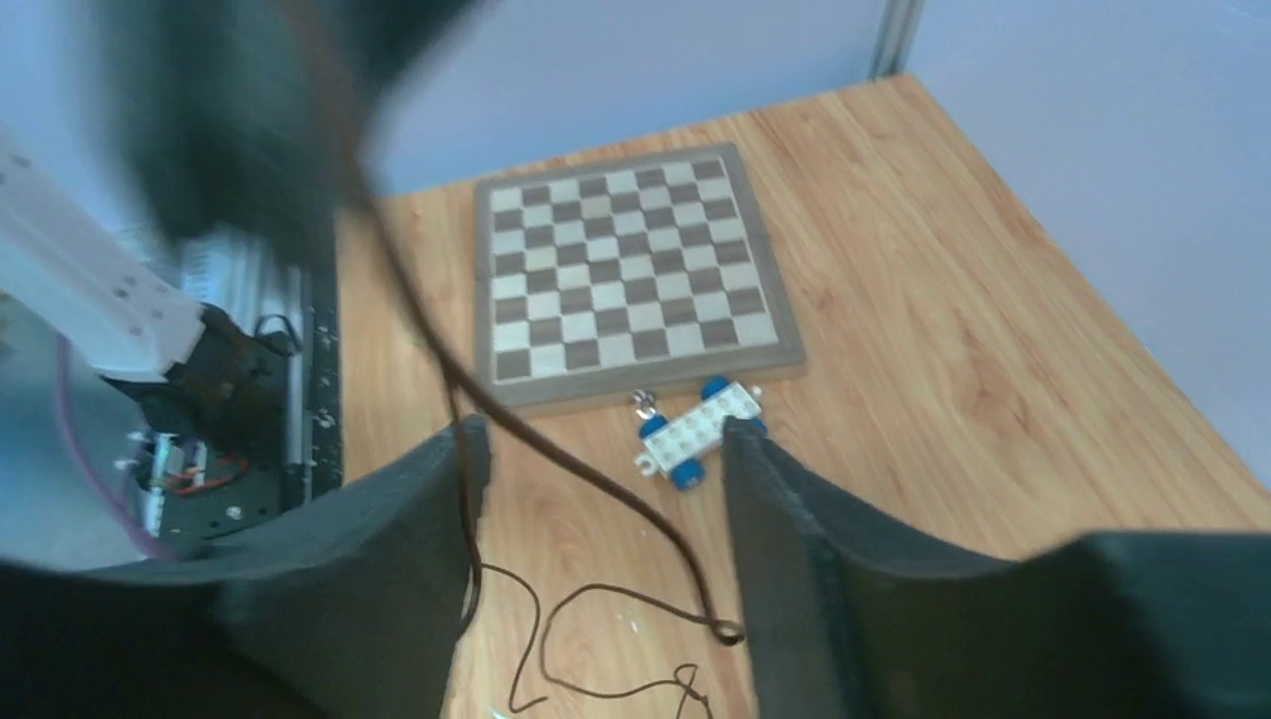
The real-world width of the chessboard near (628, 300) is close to 290 millimetres.
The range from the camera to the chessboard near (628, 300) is 599 millimetres.
